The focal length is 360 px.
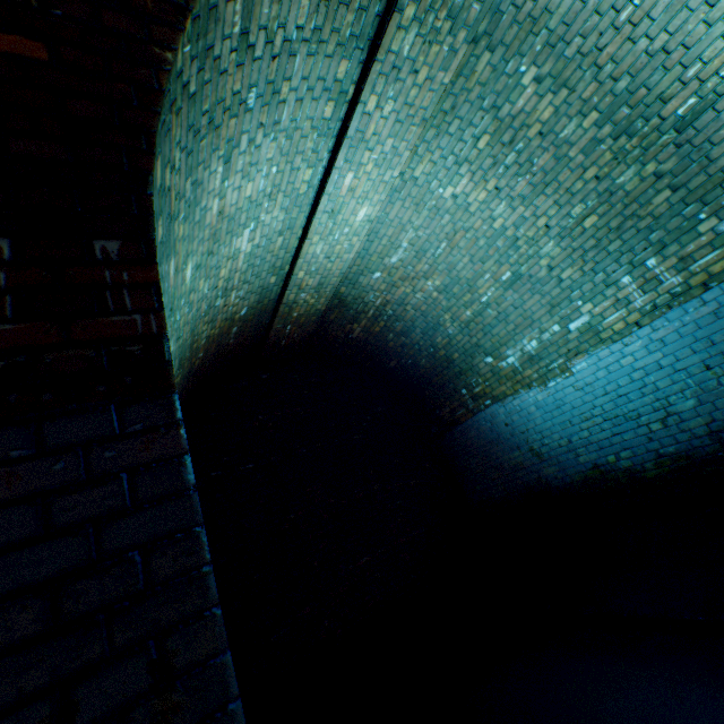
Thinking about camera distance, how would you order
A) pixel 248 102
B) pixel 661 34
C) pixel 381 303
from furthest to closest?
1. pixel 381 303
2. pixel 661 34
3. pixel 248 102

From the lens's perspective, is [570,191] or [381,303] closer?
[570,191]

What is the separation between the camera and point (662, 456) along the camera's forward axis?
395cm

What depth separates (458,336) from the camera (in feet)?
18.9

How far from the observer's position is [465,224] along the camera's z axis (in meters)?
4.60

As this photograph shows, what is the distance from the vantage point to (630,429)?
13.6ft

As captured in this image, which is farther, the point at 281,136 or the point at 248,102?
the point at 281,136

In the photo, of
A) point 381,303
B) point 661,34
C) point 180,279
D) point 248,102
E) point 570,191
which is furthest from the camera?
point 381,303

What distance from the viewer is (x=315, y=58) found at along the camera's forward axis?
2.62 metres

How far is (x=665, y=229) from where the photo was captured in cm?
356

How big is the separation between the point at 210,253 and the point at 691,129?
438cm

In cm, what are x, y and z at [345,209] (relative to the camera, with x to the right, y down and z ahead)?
(-19, -172, 409)

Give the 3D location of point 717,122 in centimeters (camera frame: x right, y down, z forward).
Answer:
(303, -203, 308)

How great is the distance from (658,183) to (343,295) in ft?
13.0

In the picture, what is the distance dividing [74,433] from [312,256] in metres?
3.98

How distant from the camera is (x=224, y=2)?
1714 mm

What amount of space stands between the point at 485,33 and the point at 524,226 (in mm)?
1958

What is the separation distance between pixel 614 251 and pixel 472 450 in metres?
3.64

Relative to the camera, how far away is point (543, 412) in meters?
5.00

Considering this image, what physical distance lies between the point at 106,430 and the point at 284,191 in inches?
127

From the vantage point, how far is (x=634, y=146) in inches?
136

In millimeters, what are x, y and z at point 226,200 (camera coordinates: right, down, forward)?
(-1085, -1293, 2904)

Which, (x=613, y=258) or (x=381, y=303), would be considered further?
(x=381, y=303)
